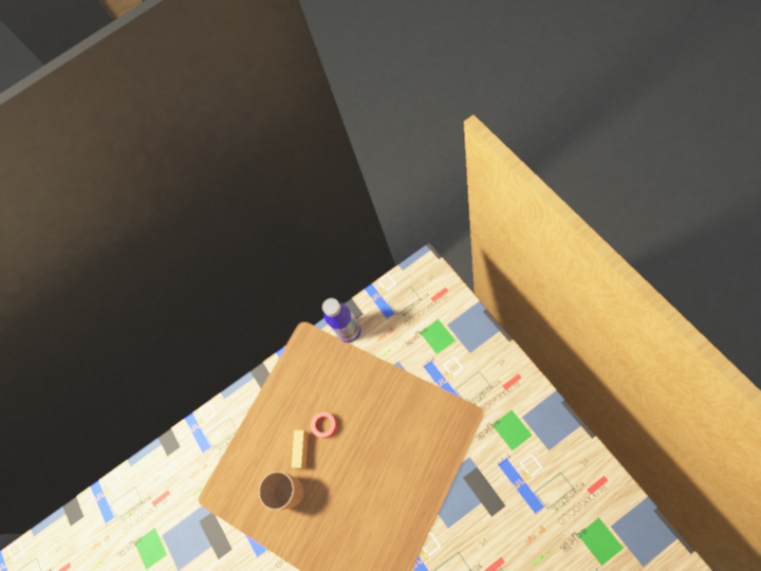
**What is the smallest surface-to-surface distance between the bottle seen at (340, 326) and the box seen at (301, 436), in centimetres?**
19.1

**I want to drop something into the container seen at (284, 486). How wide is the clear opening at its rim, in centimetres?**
6.2

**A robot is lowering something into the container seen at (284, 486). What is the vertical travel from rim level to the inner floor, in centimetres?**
6.8

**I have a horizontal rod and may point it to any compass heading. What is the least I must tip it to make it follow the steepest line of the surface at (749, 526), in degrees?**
90

